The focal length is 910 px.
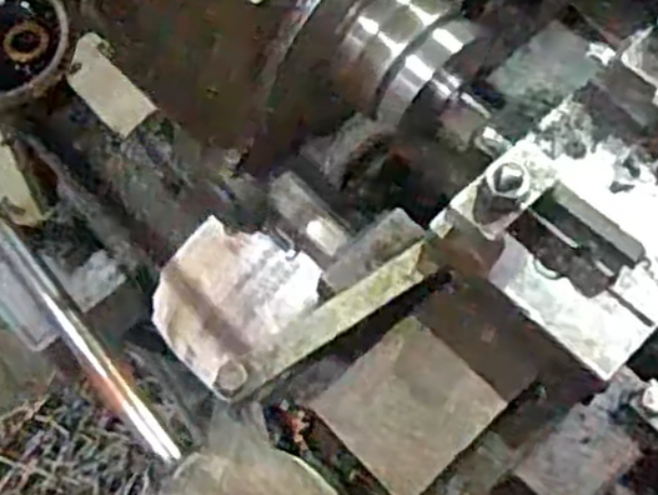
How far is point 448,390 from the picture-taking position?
485 millimetres

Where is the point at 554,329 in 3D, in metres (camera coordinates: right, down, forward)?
(0.109, 0.039, 0.458)

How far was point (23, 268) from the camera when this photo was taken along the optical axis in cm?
49.6

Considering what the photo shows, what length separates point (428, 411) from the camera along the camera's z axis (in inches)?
18.98

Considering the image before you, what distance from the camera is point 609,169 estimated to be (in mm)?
494

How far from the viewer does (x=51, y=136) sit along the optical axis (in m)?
0.700

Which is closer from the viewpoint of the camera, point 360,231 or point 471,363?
point 471,363

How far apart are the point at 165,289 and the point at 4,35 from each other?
0.233m

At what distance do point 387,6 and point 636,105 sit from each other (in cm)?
15.3

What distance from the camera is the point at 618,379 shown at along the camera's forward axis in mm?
504

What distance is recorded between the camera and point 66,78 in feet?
2.259

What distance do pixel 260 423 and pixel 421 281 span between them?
11.1 centimetres

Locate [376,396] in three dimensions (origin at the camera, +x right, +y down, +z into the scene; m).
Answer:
(0.023, 0.076, 0.480)

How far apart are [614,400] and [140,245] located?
1.240 ft

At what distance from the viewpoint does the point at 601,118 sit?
50.3 cm

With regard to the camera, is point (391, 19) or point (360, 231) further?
point (360, 231)

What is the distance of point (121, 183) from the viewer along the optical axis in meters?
0.707

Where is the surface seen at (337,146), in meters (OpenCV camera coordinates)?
(0.005, -0.065, 0.589)

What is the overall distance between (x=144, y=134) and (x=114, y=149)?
27mm

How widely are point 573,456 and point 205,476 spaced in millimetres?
193
